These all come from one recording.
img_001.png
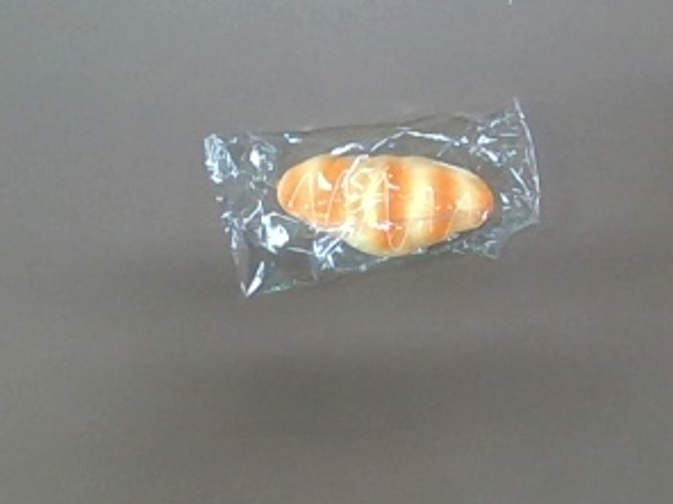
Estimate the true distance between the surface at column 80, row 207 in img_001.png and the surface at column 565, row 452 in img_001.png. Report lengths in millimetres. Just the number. 354
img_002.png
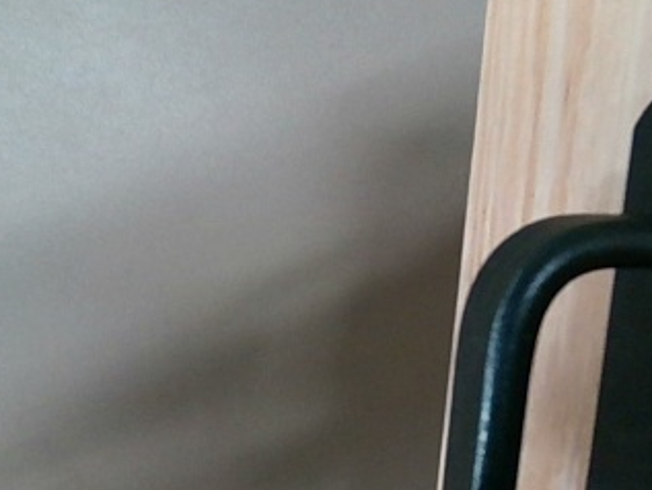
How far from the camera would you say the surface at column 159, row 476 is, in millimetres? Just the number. 360
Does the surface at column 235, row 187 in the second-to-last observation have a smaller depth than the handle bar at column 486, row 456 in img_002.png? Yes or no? no
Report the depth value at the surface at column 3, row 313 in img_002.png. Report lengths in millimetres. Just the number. 336
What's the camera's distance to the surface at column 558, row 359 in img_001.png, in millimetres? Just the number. 575
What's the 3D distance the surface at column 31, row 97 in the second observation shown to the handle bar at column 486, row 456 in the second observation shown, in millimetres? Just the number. 280
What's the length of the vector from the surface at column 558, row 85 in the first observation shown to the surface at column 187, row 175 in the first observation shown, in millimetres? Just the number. 238
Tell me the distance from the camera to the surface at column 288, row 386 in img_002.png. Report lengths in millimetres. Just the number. 370
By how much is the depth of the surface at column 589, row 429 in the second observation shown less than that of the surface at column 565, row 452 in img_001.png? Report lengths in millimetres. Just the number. 449
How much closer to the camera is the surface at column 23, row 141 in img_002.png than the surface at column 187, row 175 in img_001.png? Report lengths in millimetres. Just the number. 227
